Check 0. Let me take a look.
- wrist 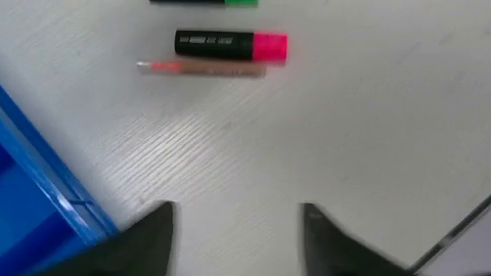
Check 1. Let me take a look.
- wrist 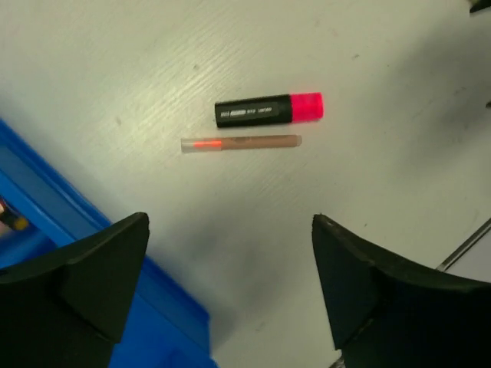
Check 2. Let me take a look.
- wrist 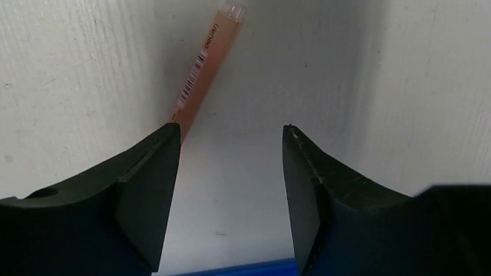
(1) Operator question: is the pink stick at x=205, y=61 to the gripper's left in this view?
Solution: Yes.
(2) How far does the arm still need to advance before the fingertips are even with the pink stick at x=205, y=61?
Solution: 0.03 metres.
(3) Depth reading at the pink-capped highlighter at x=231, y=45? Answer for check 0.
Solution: 0.37 metres.
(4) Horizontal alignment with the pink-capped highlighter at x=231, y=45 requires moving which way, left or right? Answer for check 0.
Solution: Left.
